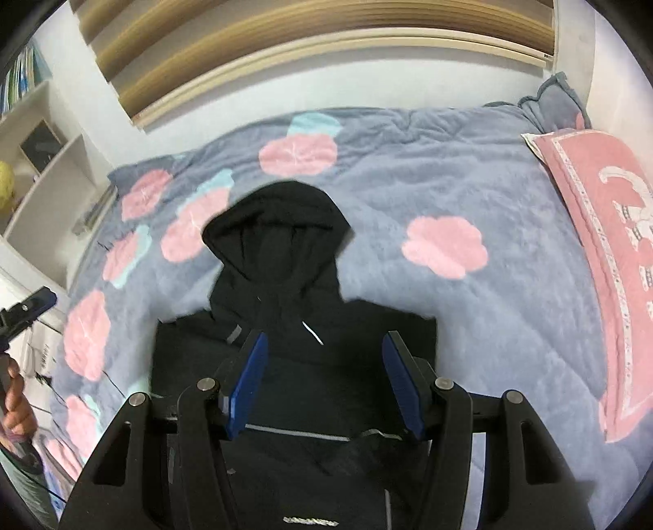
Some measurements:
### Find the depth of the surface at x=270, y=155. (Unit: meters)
About 0.614 m.

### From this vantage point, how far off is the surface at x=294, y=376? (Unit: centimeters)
34.8 cm from the camera.

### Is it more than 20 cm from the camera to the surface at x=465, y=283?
yes

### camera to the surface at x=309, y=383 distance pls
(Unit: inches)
The surface at x=309, y=383 sits about 13.3 in away.

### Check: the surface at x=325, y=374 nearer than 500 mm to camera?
yes

